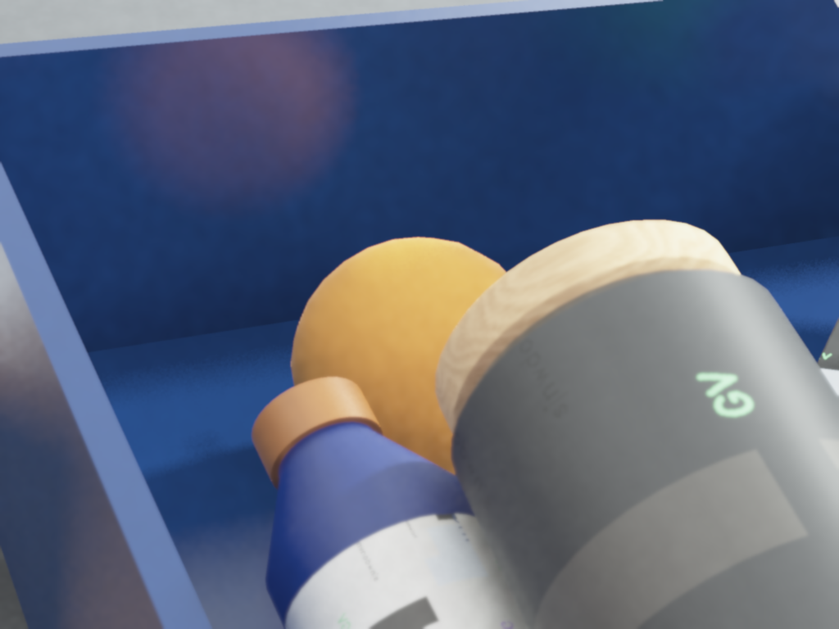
Question: Find the distance between the bottle near column 369, row 524 and the camera.
a) 0.086 metres
b) 0.381 metres
c) 0.041 metres
d) 0.181 metres
Answer: b)

Question: distance from camera to the jar near column 646, row 439?
a) 0.192 metres
b) 0.330 metres
c) 0.980 metres
d) 0.569 metres
Answer: b)

Question: Give the range difference of the surface at column 421, row 109 relative to the surface at column 836, row 545.
a) 0.626 metres
b) 0.134 metres
c) 0.289 metres
Answer: c)

Question: Would you say the surface at column 250, row 428 or the surface at column 573, row 303 is farther from the camera?
a) the surface at column 573, row 303
b) the surface at column 250, row 428
Answer: b)

Question: Looking at this photo, what's the depth of the surface at column 112, row 389?
a) 0.844 metres
b) 0.587 metres
Answer: b)

